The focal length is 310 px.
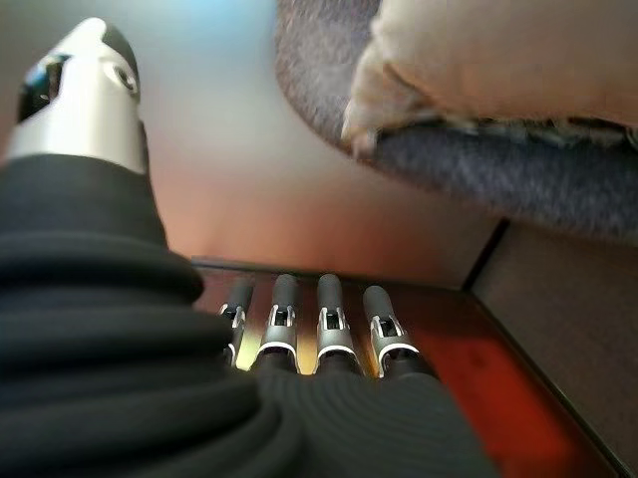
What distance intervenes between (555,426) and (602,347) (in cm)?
18.1

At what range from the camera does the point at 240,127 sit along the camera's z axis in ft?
2.299

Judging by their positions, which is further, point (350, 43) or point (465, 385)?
point (465, 385)

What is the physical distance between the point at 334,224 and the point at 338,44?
17.91 inches

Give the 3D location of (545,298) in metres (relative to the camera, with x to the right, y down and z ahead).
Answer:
(0.592, 0.182, 0.747)

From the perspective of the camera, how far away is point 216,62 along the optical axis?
2.098 feet

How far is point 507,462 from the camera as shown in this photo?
1.751 ft

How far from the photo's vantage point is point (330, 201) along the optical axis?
0.805m

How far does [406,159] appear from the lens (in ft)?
0.984

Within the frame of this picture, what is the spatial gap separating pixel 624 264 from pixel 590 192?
56.5 cm

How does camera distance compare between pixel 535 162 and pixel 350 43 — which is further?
pixel 350 43

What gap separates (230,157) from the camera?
2.389 feet

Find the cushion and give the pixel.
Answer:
[498,56]

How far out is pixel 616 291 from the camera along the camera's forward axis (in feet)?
2.012

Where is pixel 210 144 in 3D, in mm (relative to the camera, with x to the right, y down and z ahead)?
(-192, -174, 710)

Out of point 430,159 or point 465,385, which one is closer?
point 430,159

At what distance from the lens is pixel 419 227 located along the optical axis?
869 millimetres

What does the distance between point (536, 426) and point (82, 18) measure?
1142 mm
